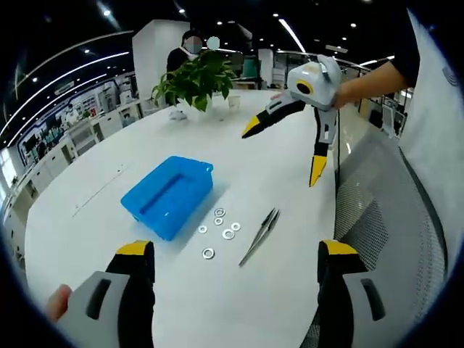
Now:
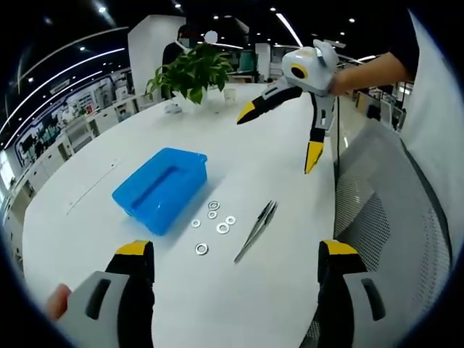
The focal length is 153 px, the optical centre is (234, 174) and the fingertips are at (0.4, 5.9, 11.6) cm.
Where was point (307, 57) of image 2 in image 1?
[312, 74]
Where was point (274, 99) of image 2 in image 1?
[278, 113]
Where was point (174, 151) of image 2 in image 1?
[181, 160]
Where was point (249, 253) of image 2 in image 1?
[253, 257]
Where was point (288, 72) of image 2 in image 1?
[293, 87]
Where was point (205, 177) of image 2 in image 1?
[211, 186]
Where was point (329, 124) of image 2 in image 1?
[332, 137]
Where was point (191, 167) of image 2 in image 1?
[197, 175]
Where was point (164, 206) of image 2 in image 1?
[173, 212]
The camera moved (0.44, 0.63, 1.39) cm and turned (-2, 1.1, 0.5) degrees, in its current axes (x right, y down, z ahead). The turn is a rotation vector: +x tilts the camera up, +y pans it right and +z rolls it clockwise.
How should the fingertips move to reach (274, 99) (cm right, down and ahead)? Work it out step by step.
Match in image 1: (278, 113)
Lens distortion: too large to triangulate
Depth by eye ≈ 24.3 cm
Right of the camera ≈ 7.0 cm
Down from the camera ≈ -13.4 cm
From the fingertips = (right, down, depth) - fingertips = (7.0, -13.4, 24.3) - (0.4, 5.9, 11.6) = (6.6, -19.3, 12.7) cm
Would closing now pinch that exact spot? no
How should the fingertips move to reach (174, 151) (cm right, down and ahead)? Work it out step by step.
Match in image 1: (181, 160)
Lens distortion: small
Corrected for the turn = (181, 160) rotated by (2, -1.1, -0.5) degrees = (177, 155)
Shift in y = 155 - 151 = 4 px, too small to triangulate
Depth by eye ≈ 31.7 cm
Right of the camera ≈ -13.3 cm
Down from the camera ≈ -5.0 cm
From the fingertips = (right, down, depth) - fingertips = (-13.3, -5.0, 31.7) - (0.4, 5.9, 11.6) = (-13.7, -10.9, 20.1) cm
Would closing now pinch that exact spot? no
